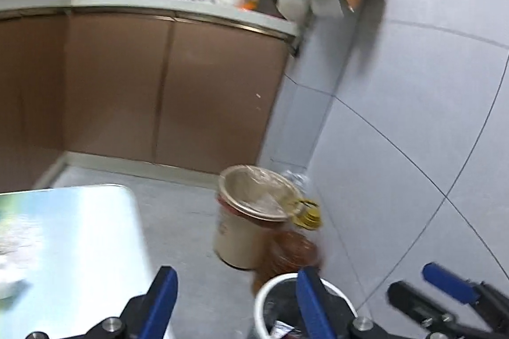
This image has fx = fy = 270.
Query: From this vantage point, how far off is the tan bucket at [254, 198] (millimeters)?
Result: 948
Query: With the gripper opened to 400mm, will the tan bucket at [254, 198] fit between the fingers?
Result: Yes.
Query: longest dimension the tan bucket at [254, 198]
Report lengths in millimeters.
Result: 347
